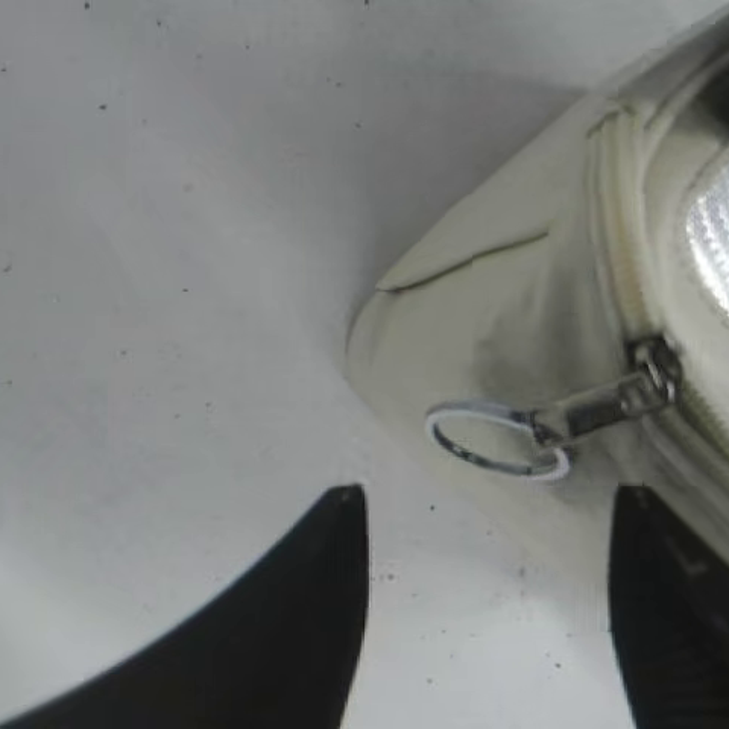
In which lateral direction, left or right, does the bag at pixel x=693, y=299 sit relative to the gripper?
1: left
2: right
2: right
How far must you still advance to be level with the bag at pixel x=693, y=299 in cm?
2.0 cm
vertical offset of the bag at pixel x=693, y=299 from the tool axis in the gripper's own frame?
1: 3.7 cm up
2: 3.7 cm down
1: 3.7 cm up
